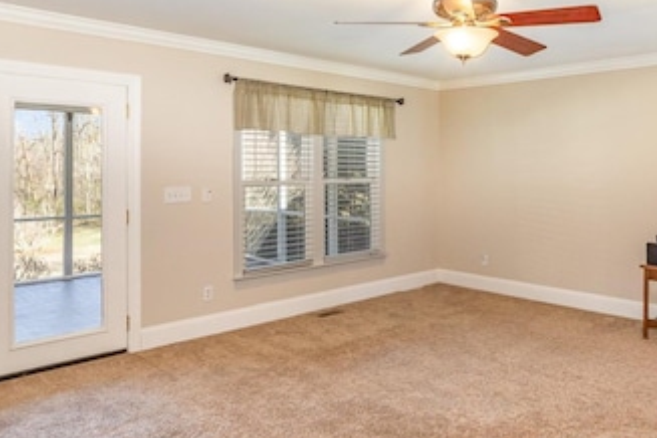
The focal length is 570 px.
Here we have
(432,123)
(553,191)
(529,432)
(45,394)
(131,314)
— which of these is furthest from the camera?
(432,123)

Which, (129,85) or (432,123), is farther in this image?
(432,123)

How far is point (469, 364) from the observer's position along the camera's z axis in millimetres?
4112

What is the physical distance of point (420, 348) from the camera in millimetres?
4515

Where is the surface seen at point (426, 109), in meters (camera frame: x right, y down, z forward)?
(1.19, -1.30, 6.64)

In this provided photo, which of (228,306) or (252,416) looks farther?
(228,306)

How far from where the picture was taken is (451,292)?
6.35 m

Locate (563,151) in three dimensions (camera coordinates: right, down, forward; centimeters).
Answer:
(239, -68, 552)

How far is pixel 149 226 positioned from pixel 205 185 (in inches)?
22.0

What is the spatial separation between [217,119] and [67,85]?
1159mm

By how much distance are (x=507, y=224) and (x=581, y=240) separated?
872 mm

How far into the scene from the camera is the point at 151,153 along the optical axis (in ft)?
15.4

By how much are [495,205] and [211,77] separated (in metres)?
3.29

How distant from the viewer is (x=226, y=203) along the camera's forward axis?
511 centimetres

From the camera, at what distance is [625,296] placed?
16.8 ft

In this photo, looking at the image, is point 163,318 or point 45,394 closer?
point 45,394

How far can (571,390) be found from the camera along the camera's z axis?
3544mm

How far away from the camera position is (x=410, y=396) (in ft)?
11.8

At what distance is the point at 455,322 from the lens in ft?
17.0

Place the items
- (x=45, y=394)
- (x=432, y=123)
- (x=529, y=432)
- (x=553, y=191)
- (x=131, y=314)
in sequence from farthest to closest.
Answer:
1. (x=432, y=123)
2. (x=553, y=191)
3. (x=131, y=314)
4. (x=45, y=394)
5. (x=529, y=432)

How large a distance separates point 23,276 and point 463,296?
159 inches

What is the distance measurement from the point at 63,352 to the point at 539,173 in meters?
4.51

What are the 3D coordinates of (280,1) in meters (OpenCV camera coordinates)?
(-0.29, -1.37, 3.59)
